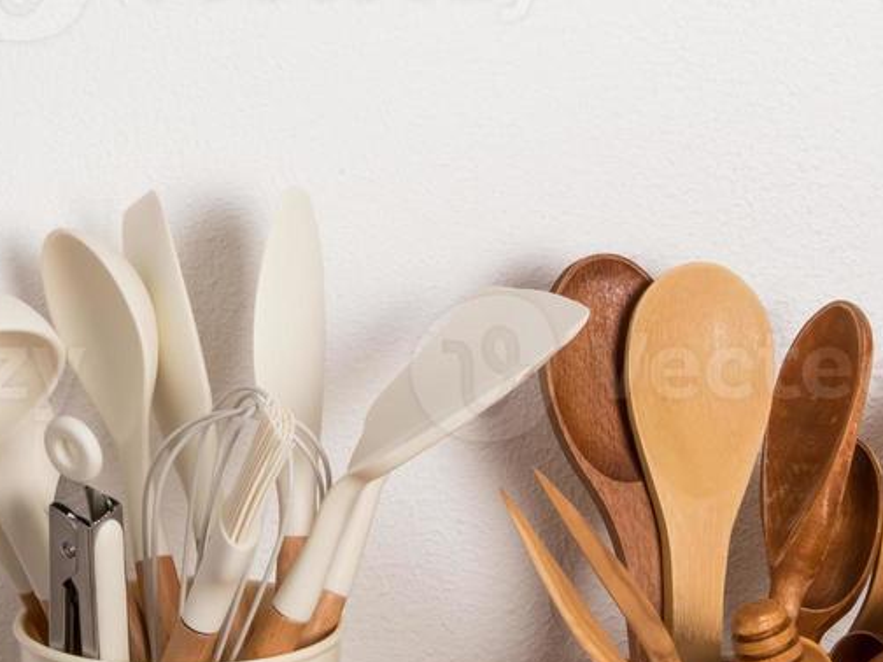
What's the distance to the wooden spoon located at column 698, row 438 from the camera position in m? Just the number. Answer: 1.40
